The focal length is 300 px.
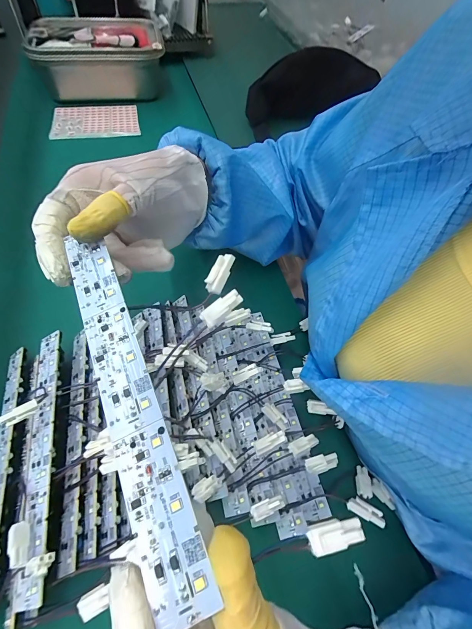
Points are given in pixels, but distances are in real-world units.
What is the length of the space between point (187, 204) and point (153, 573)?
0.212 metres

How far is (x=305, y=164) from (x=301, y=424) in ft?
0.875

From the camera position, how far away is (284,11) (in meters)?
0.980

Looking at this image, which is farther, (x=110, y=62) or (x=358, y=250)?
(x=110, y=62)

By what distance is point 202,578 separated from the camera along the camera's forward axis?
0.106 meters

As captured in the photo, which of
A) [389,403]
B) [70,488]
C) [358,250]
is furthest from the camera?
[70,488]

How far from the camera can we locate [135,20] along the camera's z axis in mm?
589

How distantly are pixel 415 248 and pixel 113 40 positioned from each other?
66.0cm

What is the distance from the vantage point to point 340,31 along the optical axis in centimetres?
77.6

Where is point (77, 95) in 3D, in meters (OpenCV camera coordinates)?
(-0.328, -0.453, 0.595)

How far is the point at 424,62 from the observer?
20.7cm

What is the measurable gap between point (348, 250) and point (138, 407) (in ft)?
0.556

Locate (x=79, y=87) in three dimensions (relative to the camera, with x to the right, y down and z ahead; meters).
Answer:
(-0.312, -0.453, 0.574)

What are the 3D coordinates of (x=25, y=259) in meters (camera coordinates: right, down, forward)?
(-0.300, -0.079, 0.416)

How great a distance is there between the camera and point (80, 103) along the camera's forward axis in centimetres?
57.0

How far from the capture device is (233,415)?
283 mm

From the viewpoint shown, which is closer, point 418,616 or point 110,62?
point 418,616

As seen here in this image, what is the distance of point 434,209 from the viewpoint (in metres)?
0.163

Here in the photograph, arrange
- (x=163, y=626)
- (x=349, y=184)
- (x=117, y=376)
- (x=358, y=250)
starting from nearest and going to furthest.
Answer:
(x=163, y=626) < (x=117, y=376) < (x=358, y=250) < (x=349, y=184)

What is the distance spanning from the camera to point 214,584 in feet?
0.342

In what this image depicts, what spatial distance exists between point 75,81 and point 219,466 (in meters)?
0.708

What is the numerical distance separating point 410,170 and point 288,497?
24.9 centimetres

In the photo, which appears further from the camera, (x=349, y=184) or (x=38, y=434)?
(x=349, y=184)
